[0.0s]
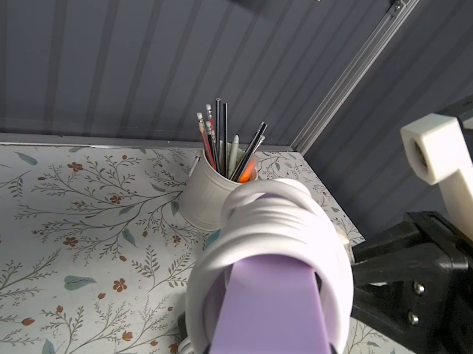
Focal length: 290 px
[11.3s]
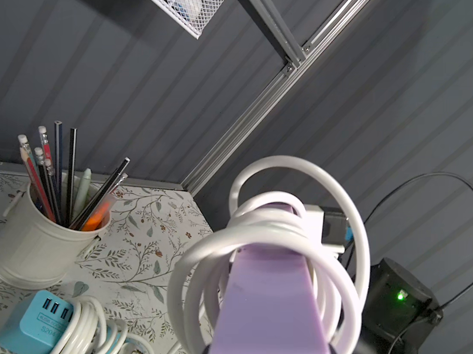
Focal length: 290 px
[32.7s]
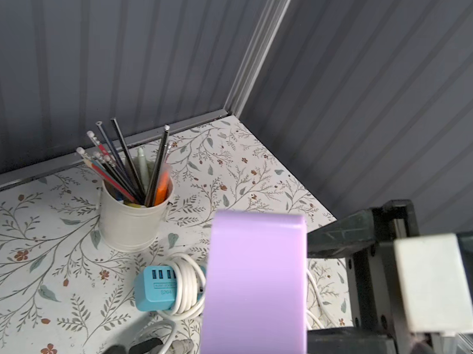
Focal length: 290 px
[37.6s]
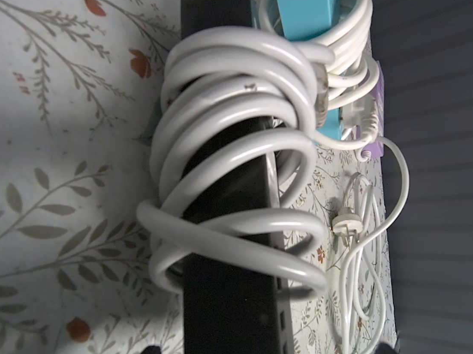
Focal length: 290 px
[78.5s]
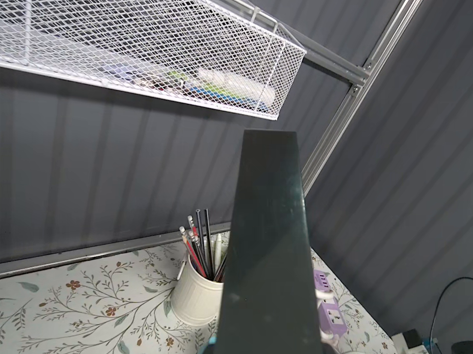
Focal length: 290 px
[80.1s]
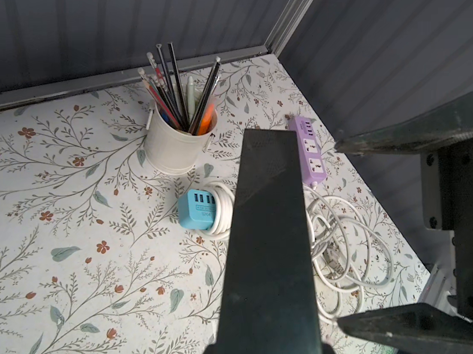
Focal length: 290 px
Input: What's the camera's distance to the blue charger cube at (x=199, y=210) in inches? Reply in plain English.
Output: It's roughly 17.3 in from the lens.
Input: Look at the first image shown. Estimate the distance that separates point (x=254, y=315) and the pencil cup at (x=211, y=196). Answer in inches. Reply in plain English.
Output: They're about 14.9 in apart.
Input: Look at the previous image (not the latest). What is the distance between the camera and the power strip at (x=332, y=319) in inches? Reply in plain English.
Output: I'd say 23.9 in.
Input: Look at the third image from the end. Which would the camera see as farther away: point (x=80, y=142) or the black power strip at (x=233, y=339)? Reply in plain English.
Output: Point (x=80, y=142), it's more distant.
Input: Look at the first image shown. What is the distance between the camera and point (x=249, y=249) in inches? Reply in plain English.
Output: 4.1 in or so.
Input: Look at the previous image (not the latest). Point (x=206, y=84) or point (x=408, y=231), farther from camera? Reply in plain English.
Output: Point (x=408, y=231) is the more distant one.
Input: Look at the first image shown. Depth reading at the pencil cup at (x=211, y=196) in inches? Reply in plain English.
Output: Somewhere near 17.8 in.
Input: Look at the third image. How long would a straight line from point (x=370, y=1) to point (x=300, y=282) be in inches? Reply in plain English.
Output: Around 25.2 in, point to point.
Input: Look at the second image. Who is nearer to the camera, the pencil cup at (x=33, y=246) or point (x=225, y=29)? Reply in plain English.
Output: The pencil cup at (x=33, y=246) is nearer the lens.
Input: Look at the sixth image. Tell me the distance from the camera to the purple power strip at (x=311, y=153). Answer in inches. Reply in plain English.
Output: The purple power strip at (x=311, y=153) sits about 25.8 in away.
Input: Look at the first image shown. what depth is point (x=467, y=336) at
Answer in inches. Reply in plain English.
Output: It's roughly 5.5 in from the lens.
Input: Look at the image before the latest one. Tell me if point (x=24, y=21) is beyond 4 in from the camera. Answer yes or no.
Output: Yes.
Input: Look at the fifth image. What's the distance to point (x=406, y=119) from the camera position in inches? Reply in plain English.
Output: About 26.8 in from the camera.
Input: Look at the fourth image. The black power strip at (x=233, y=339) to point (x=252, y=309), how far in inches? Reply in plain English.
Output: About 0.4 in, straight-line.
